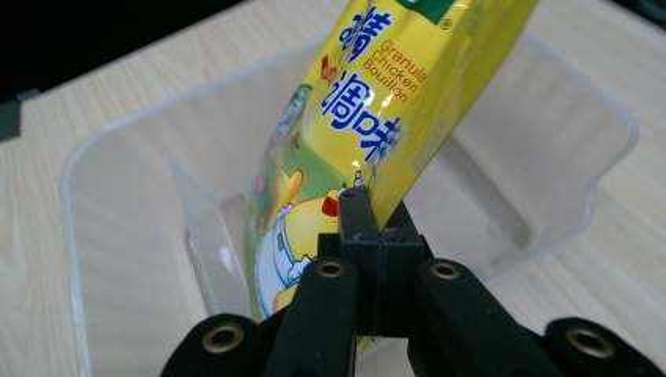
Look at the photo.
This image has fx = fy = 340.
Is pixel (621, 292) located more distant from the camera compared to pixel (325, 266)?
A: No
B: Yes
B

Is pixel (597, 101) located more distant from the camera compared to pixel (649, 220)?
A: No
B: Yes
A

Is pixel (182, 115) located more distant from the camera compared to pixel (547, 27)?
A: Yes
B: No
B

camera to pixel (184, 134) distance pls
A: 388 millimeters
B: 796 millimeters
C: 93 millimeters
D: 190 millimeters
D

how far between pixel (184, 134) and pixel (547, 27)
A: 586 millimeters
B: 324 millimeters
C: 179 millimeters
B

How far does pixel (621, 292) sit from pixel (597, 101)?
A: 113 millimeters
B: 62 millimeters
A

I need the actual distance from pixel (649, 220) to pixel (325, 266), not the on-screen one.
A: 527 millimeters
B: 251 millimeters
B

